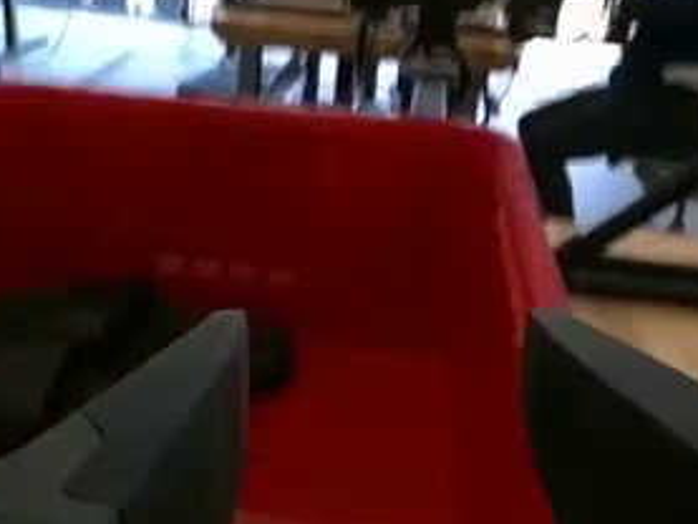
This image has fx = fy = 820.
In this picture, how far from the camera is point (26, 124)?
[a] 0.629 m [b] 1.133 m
a
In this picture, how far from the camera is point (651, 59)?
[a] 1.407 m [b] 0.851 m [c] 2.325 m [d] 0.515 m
c
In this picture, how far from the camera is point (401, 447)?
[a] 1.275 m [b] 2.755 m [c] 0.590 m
c
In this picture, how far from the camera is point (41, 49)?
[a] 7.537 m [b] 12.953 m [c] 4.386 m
c
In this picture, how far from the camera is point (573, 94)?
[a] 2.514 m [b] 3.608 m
a
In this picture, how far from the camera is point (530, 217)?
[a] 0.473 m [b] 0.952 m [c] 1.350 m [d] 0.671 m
a
